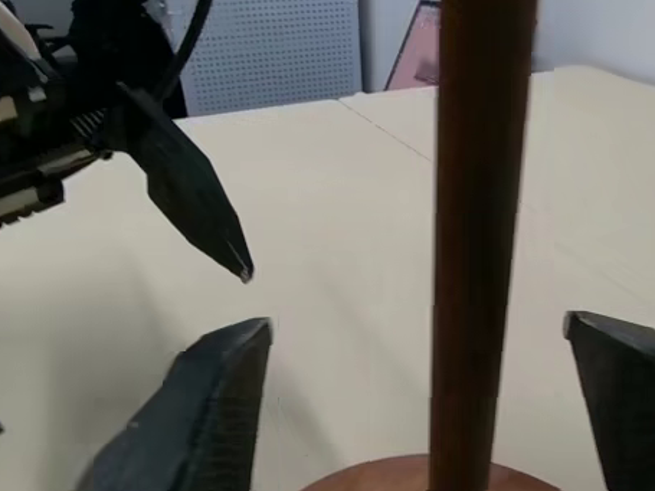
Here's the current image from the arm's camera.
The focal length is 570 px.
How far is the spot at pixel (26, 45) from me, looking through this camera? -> 0.166 m
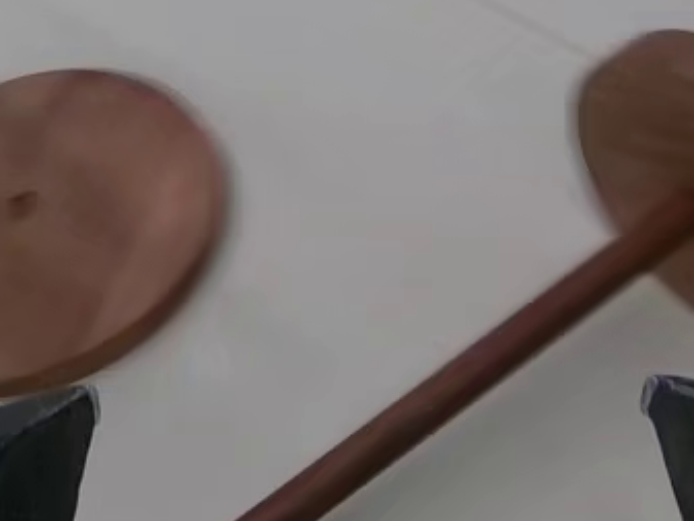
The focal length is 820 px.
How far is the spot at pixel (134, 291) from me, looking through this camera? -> 0.257 m
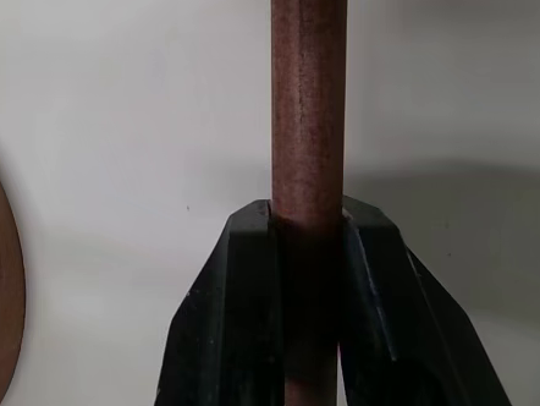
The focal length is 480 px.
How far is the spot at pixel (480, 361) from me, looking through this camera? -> 0.064 m
